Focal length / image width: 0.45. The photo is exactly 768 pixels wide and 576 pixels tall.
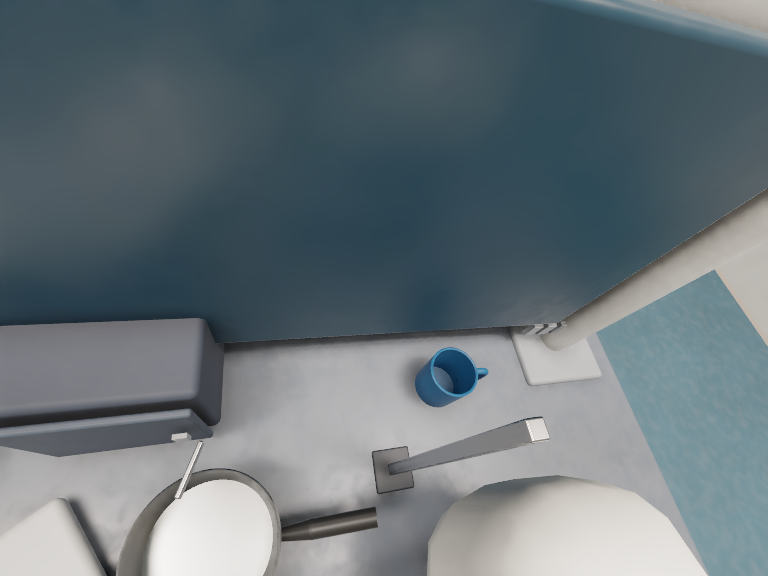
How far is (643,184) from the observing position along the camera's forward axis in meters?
0.336

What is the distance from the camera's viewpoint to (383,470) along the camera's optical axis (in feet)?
1.816

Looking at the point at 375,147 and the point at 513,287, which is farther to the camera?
the point at 513,287

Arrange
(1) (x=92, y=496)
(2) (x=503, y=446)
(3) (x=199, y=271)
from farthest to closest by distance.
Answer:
1. (1) (x=92, y=496)
2. (3) (x=199, y=271)
3. (2) (x=503, y=446)

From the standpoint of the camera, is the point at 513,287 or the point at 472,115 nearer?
the point at 472,115

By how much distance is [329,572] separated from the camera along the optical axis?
48.1 centimetres

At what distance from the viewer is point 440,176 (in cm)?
28.5

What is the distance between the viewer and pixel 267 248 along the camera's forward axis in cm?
33.0

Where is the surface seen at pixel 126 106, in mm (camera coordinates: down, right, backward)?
(-100, -142, -199)

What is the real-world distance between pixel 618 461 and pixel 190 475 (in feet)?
2.309

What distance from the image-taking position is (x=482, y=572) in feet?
0.948

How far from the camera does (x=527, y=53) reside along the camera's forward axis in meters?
0.209

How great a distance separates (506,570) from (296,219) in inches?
12.56

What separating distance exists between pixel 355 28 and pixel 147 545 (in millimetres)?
558

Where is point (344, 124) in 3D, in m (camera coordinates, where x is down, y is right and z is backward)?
(-0.104, -0.025, -0.230)

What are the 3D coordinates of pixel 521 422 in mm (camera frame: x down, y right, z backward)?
(93, 95, -249)

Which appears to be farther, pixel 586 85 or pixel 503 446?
pixel 503 446

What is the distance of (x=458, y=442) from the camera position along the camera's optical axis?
0.337 m

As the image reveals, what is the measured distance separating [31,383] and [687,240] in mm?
773

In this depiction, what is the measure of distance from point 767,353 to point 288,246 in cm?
293.9

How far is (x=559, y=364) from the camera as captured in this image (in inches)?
28.37

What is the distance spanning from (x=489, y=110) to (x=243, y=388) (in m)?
0.519

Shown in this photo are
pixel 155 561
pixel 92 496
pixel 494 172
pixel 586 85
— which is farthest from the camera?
pixel 92 496
